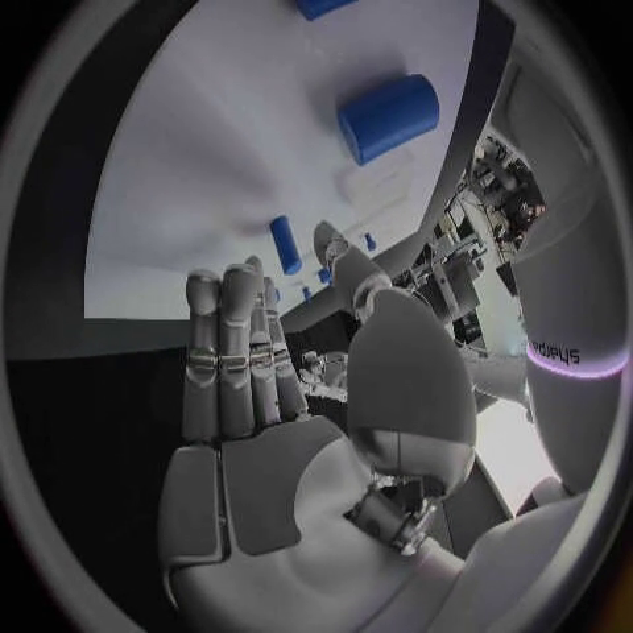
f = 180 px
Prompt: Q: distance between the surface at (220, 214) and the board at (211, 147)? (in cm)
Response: 4.6 cm

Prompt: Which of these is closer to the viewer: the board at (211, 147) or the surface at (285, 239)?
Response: the board at (211, 147)

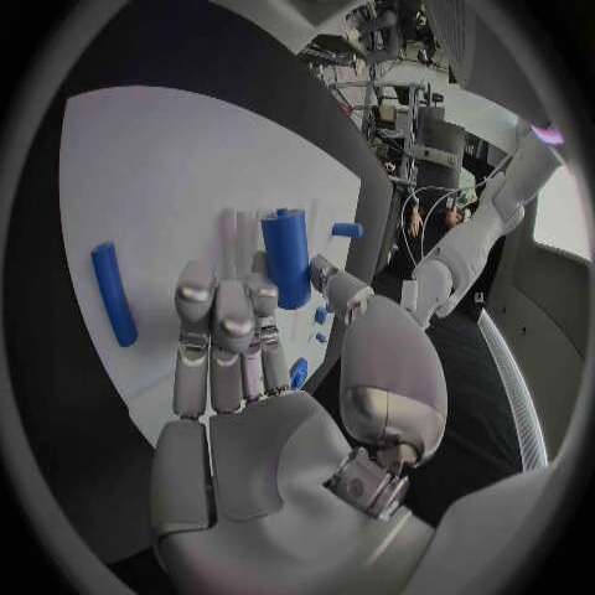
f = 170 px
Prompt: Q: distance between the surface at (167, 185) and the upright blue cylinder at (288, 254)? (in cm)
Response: 9.0 cm

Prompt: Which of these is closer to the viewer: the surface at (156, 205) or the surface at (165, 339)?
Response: the surface at (156, 205)

